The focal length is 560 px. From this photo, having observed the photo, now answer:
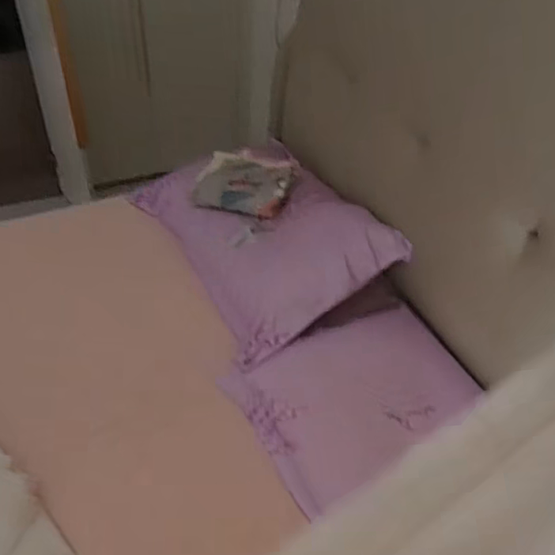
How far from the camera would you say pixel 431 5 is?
111.8cm

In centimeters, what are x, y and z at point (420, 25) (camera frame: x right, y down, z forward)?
(29.3, -51.4, 114.4)

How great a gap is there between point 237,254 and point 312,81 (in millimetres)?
484

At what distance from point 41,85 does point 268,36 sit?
0.796m

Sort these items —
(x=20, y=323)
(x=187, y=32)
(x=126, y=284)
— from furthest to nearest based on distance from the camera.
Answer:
1. (x=187, y=32)
2. (x=126, y=284)
3. (x=20, y=323)

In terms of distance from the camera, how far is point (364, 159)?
1.312 meters

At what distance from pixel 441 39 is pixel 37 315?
961 millimetres

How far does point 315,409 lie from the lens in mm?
1002

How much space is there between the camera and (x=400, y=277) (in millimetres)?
1202

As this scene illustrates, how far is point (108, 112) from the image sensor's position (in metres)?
1.928

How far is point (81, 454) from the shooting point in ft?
3.492

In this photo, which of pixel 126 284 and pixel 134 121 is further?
pixel 134 121

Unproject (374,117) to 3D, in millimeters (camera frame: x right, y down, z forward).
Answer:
(219, -362, 1267)

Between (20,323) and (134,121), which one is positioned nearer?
(20,323)

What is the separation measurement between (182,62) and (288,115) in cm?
66.5

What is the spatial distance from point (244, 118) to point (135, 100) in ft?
1.346

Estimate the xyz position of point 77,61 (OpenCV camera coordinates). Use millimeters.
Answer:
(-641, -694, 1798)

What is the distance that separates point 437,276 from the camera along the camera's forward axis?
1109mm

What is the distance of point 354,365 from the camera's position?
1.093m

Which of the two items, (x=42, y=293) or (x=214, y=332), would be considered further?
(x=214, y=332)

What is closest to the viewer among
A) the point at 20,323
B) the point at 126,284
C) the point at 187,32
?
the point at 20,323

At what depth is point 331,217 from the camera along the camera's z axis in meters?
1.235

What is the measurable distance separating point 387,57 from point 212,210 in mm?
523
